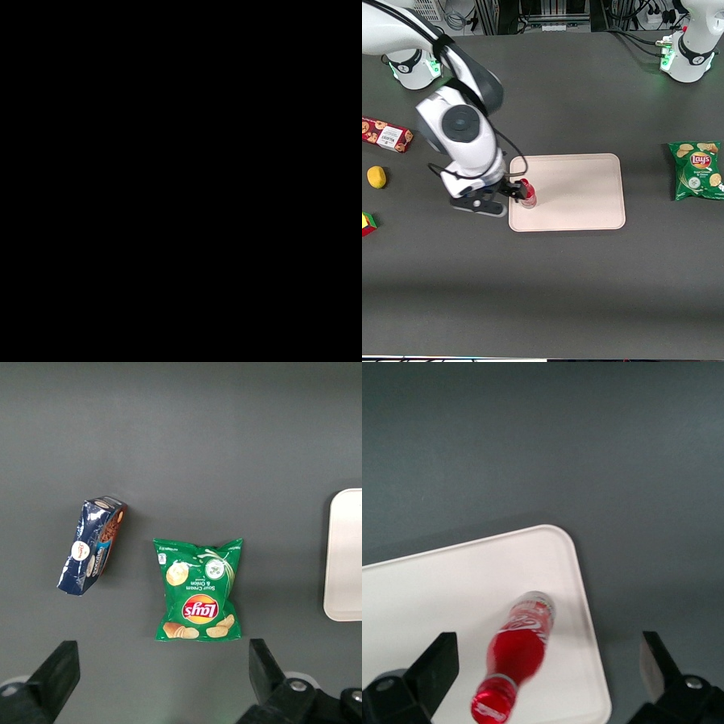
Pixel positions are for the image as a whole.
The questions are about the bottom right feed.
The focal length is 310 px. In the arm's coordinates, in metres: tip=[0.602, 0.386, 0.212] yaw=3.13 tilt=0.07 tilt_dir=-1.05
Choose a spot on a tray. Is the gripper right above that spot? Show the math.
Tray: pixel (401, 603)
Spot straight below the gripper: (564, 562)
Error right in the image ~ -0.206 m
Error up in the image ~ -0.049 m
Image right, in the arm's axes = (cos(yaw), sin(yaw)) = (cos(3.13), sin(3.13)) = (-1.000, 0.012)
Image up, in the arm's axes = (-sin(yaw), cos(yaw)) = (-0.012, -1.000)
Move = error right * image right + error up * image up = -0.206 * (-1.000, 0.012) + (-0.049) * (-0.012, -1.000) = (0.207, 0.047) m
Goal = tip + move = (0.602, 0.386) + (0.207, 0.047) = (0.809, 0.433) m
Length of the move = sqrt(0.207**2 + 0.047**2) = 0.212 m
Lined up (within 0.02 m)? 0.212 >= 0.02, so no
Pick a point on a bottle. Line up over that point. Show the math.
Bottle: pixel (515, 647)
Spot straight below the gripper: (564, 562)
Error right in the image ~ -0.033 m
Error up in the image ~ -0.040 m
Image right, in the arm's axes = (cos(yaw), sin(yaw)) = (cos(3.13), sin(3.13)) = (-1.000, 0.012)
Image up, in the arm's axes = (-sin(yaw), cos(yaw)) = (-0.012, -1.000)
Move = error right * image right + error up * image up = -0.033 * (-1.000, 0.012) + (-0.040) * (-0.012, -1.000) = (0.033, 0.040) m
Goal = tip + move = (0.602, 0.386) + (0.033, 0.040) = (0.635, 0.426) m
Length of the move = sqrt(0.033**2 + 0.040**2) = 0.052 m
Lined up to begin with (within 0.02 m)? 0.052 >= 0.02, so no
